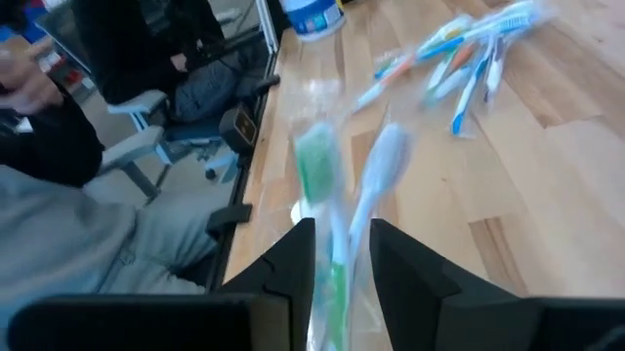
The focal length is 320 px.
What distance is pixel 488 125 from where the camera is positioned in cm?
31.1

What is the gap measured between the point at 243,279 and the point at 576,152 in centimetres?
30.0

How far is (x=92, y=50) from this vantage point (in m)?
1.074

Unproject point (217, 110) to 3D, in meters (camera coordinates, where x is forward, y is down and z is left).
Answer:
(1.394, -0.296, 0.422)

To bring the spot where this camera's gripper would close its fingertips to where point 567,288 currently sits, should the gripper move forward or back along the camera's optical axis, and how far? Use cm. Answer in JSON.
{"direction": "forward", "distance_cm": 8.8}

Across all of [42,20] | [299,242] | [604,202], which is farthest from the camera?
[42,20]

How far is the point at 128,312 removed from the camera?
0.035m

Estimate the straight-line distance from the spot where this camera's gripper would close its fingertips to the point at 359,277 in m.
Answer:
0.164

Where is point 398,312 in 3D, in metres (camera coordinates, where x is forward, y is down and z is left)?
(0.078, 0.033, -0.021)

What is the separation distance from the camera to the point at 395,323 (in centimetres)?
8.2

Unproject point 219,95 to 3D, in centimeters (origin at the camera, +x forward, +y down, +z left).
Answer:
(135.3, -35.4, 40.1)

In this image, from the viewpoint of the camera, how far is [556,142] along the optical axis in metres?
0.268

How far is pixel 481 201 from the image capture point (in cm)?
26.0

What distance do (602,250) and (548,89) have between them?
0.179 m

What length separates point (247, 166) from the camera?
43.6cm

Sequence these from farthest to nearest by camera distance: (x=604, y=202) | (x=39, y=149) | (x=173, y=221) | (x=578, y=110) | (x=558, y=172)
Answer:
1. (x=173, y=221)
2. (x=39, y=149)
3. (x=578, y=110)
4. (x=558, y=172)
5. (x=604, y=202)

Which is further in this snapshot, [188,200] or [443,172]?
[188,200]

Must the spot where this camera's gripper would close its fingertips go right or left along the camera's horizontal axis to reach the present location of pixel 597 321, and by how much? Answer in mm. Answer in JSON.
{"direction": "right", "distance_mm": 21}

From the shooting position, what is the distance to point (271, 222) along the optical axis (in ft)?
1.126

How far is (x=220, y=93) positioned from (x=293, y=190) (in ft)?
3.670

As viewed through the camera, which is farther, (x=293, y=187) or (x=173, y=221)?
(x=173, y=221)

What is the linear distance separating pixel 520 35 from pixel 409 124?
0.608 ft

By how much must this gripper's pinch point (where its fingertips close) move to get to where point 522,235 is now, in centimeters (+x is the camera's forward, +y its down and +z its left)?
(12.0, 2.4, -14.2)

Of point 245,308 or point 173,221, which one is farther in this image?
point 173,221

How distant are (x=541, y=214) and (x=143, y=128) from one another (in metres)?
1.461

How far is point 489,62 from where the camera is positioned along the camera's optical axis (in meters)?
0.345

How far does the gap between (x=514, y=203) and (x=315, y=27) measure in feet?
1.669
